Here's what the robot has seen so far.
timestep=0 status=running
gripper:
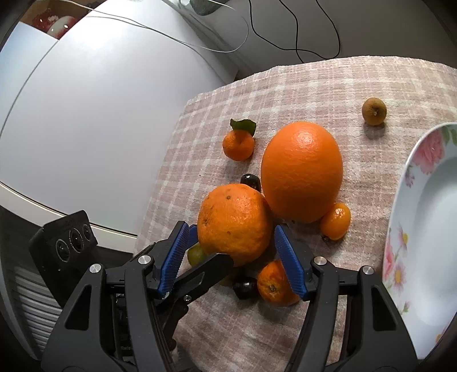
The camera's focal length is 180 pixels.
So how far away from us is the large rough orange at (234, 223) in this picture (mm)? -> ~126 millimeters
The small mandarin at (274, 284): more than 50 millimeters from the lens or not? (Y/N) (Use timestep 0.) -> Y
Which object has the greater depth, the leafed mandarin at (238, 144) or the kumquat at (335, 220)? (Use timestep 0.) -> The leafed mandarin
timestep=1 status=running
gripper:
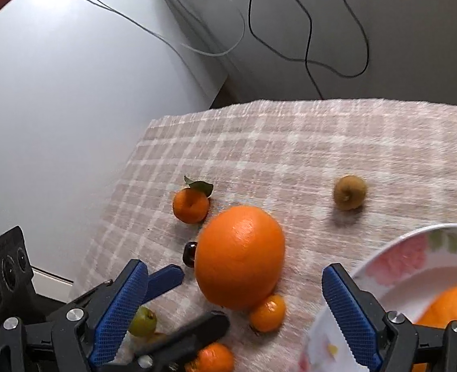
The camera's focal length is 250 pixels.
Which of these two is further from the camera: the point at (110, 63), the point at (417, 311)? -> The point at (110, 63)
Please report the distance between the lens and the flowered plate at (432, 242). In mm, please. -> ~113 millimeters
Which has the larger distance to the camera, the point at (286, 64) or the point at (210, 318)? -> The point at (286, 64)
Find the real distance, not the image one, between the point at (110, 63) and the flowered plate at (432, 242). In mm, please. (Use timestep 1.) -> ~525 millimeters
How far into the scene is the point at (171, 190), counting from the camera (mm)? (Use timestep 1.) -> ~315 millimeters
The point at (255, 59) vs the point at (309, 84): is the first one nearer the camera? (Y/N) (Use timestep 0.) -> N
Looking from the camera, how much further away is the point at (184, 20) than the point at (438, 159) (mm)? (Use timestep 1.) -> ~351 millimeters
